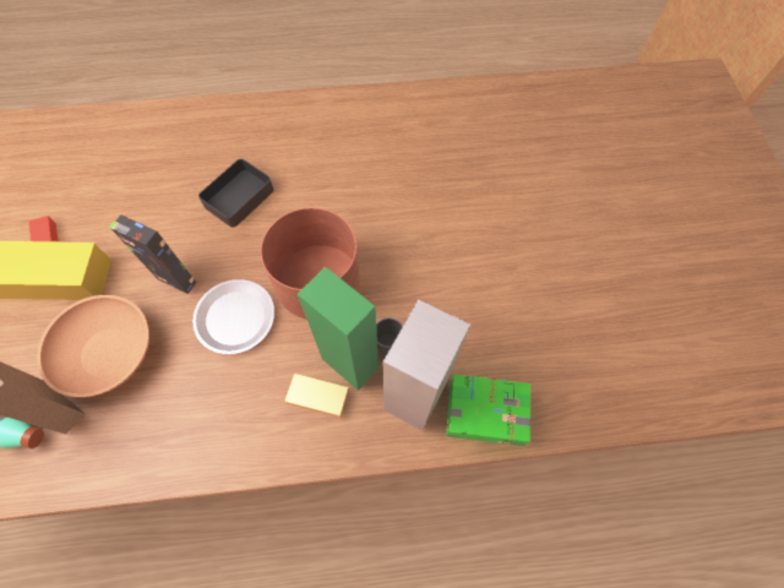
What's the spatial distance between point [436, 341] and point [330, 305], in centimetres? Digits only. 13.2
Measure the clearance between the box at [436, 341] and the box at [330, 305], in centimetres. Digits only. 4.1
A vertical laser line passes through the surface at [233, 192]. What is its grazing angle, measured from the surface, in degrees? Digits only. 90
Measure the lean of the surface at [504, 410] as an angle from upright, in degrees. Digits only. 90
